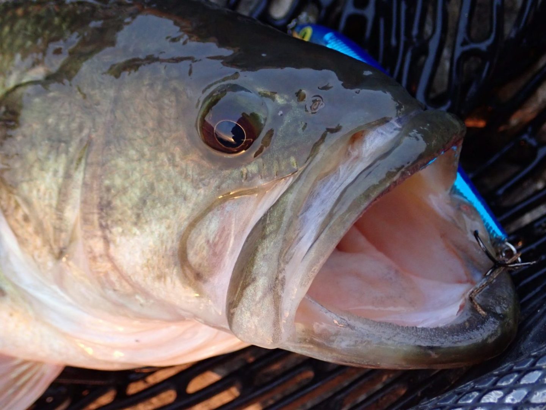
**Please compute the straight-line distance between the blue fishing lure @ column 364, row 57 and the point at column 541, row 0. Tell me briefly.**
Around 0.076 meters, point to point.

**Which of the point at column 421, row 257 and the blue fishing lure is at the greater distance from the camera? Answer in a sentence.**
The blue fishing lure is more distant.

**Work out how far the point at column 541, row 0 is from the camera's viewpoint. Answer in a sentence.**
The camera is 0.304 meters from the point at column 541, row 0.

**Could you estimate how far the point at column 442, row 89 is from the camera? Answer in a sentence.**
The point at column 442, row 89 sits about 0.324 meters away.

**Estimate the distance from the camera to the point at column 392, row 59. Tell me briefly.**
Around 0.316 meters.

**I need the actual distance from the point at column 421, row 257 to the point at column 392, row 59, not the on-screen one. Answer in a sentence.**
I'd say 0.102 meters.

